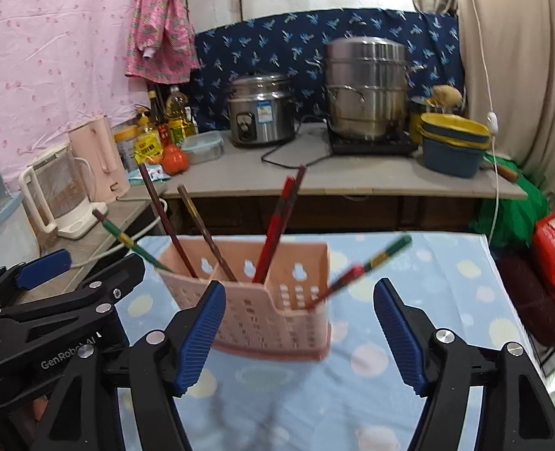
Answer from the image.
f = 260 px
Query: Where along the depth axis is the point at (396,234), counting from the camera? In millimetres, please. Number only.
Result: 480
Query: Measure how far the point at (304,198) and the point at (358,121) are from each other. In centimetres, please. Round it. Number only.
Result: 29
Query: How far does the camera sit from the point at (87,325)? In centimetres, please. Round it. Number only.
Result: 8
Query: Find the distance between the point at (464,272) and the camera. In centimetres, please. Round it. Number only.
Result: 36
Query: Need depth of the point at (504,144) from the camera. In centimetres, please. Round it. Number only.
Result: 76
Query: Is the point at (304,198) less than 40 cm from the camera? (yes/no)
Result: no
